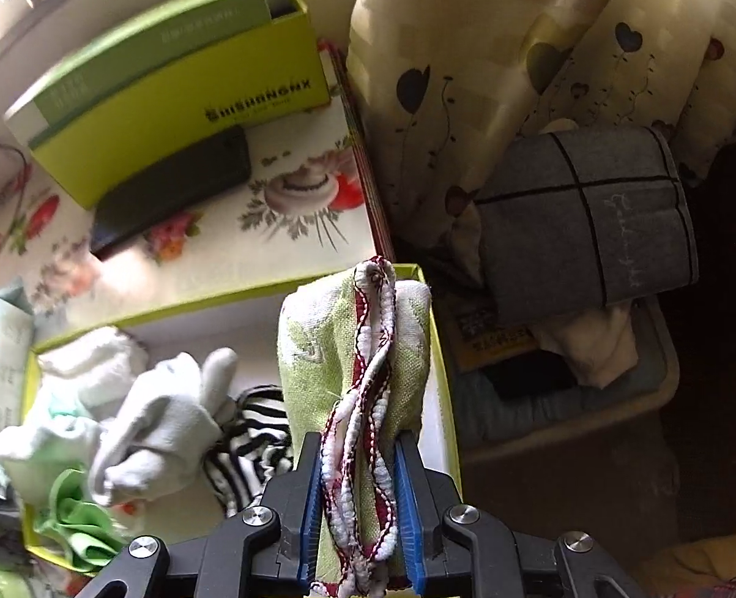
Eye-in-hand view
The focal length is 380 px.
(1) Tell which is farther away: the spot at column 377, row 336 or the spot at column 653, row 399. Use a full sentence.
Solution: When the spot at column 377, row 336 and the spot at column 653, row 399 are compared by camera distance, the farther is the spot at column 653, row 399.
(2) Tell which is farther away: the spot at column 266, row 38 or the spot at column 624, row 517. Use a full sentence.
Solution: When the spot at column 266, row 38 and the spot at column 624, row 517 are compared by camera distance, the farther is the spot at column 624, row 517.
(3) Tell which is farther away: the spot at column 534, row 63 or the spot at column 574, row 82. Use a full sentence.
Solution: When the spot at column 534, row 63 and the spot at column 574, row 82 are compared by camera distance, the farther is the spot at column 574, row 82.
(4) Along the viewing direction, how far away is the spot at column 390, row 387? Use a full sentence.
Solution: The camera's distance to the spot at column 390, row 387 comes out to 109 mm.
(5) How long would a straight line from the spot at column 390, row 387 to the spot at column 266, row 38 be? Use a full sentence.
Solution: The spot at column 390, row 387 and the spot at column 266, row 38 sit about 280 mm from each other.
